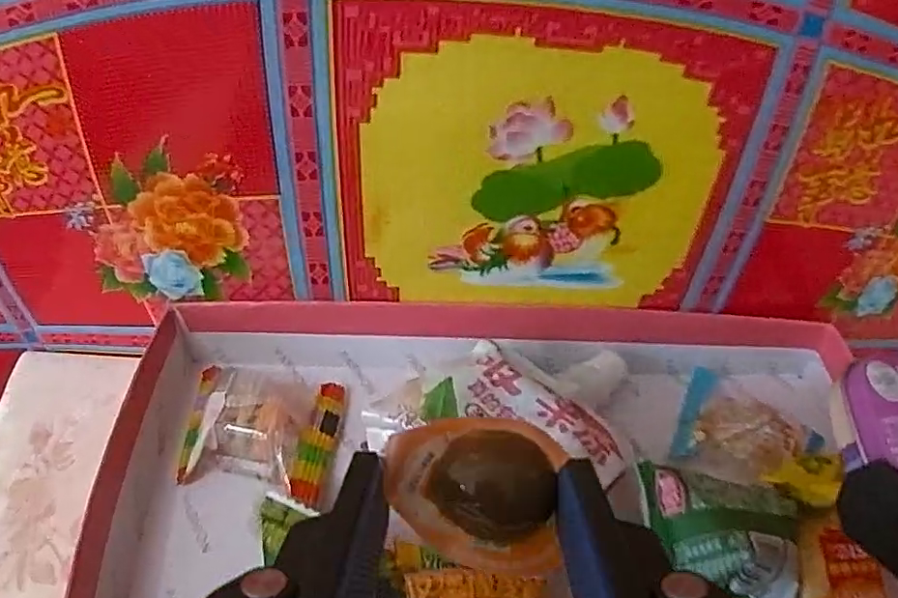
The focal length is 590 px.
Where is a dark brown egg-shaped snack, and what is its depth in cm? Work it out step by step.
Location: (493, 481)
Edges: (443, 451), (549, 517)
Size in the image = sqrt((549 - 443)^2 + (517 - 451)^2) = 125 px
Real size ≈ 2.5 cm
Distance = focal length * real size / size in the image = 590 * 2.5 / 125 = 11.8 cm
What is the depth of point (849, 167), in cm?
17.3
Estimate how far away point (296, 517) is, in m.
0.166
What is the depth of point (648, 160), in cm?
17.3
